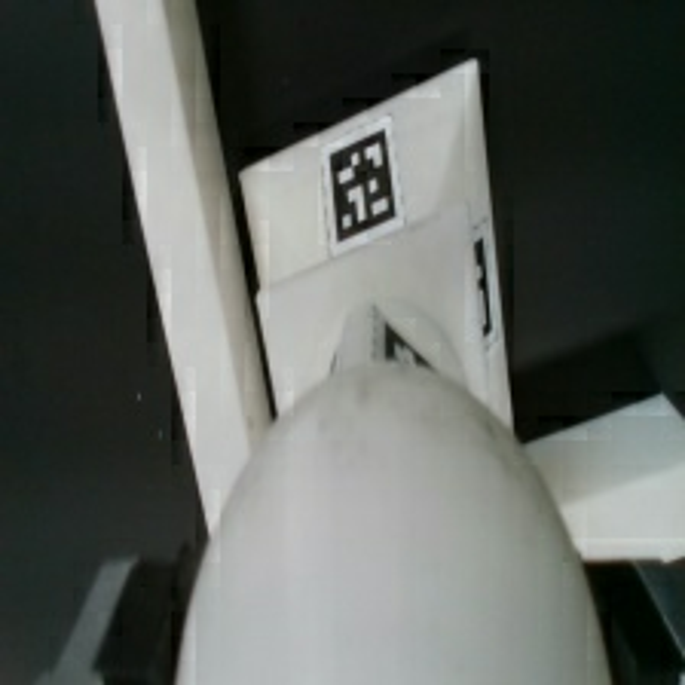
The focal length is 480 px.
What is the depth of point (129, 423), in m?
0.205
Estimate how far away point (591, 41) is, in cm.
16.9
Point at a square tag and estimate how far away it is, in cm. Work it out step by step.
Position in the image: (362, 194)
Endpoints: (325, 191), (398, 180)
Span in pixels = √((398 − 325)² + (191 − 180)²) = 74 px
Actual span ≈ 2.5 cm
Distance from the camera = focal length × actual span ÷ span in pixels = 480 × 2.5 ÷ 74 = 16.2 cm
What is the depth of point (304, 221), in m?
0.173
